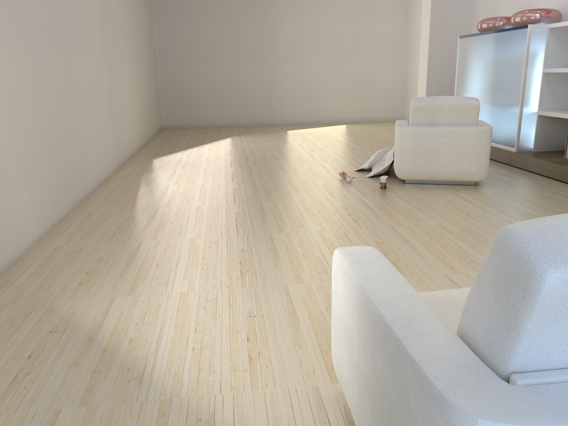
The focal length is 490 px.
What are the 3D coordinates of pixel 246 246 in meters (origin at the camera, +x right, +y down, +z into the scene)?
(-0.25, 0.22, 3.26)

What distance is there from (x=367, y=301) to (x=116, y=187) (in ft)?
14.3

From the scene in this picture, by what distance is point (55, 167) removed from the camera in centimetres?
390

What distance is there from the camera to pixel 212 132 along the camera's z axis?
9.85 m

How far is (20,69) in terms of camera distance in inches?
131

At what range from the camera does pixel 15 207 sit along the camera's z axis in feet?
10.3

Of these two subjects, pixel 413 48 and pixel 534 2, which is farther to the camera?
pixel 413 48

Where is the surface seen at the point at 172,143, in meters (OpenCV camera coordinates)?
(-1.88, -1.16, 8.28)

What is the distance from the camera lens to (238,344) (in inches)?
81.8

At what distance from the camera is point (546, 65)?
5.48 metres

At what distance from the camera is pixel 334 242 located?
3311 millimetres

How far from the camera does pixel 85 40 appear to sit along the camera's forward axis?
4957 millimetres

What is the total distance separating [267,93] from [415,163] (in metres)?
6.50

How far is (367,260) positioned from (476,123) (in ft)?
12.4

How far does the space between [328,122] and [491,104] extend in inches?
204

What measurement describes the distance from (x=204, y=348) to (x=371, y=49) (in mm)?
9879

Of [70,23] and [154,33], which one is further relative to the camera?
[154,33]

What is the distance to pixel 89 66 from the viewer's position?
5.03 m

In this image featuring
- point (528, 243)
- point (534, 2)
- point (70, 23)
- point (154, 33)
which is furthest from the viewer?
point (154, 33)

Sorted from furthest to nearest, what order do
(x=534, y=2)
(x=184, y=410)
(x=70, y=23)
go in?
(x=534, y=2) > (x=70, y=23) > (x=184, y=410)

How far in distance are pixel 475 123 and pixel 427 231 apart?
5.78ft

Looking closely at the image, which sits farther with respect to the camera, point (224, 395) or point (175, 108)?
point (175, 108)

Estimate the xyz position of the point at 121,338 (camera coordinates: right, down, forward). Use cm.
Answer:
(-71, 55, 215)
